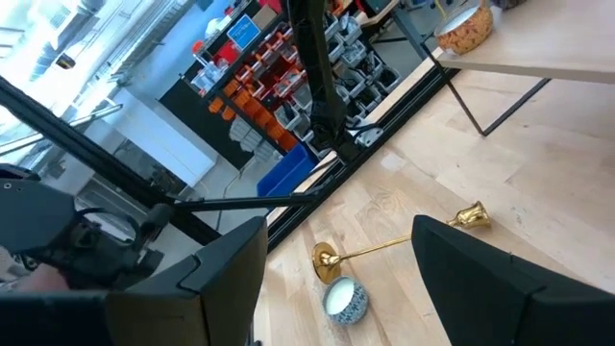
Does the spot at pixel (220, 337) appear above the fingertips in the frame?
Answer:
no
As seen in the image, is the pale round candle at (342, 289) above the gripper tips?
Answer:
no
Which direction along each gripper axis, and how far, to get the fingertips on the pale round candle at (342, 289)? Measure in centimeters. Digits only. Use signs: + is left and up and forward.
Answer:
(-3.5, -24.3, 25.0)
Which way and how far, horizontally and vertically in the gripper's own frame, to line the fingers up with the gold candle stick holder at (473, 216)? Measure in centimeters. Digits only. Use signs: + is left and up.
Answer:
(-18.4, -11.9)
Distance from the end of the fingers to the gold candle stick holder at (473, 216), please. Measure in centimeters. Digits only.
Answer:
31.8
